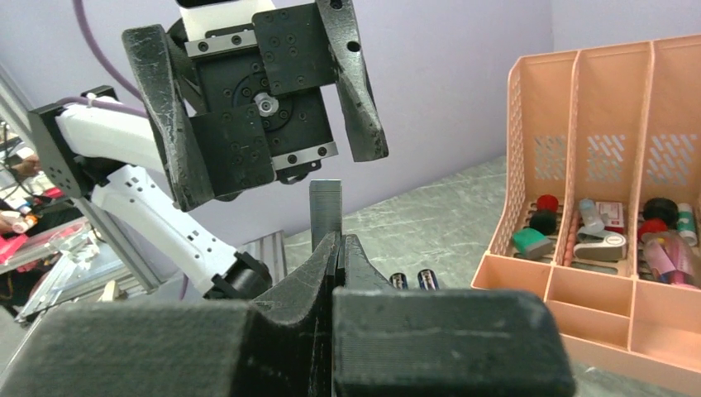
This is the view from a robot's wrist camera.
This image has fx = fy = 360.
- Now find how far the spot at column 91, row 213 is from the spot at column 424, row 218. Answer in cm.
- 64 cm
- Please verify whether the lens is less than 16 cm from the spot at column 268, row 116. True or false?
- false
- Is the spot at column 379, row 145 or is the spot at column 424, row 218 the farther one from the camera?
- the spot at column 424, row 218
